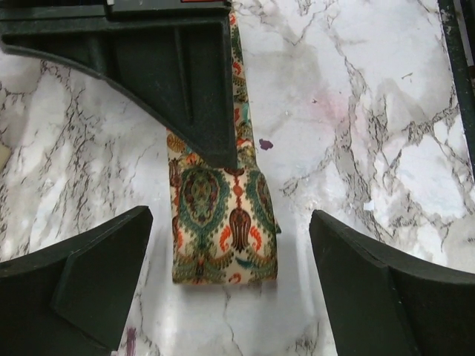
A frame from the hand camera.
The cloth at 225,228 sits 1 centimetre from the gripper's fingertips.
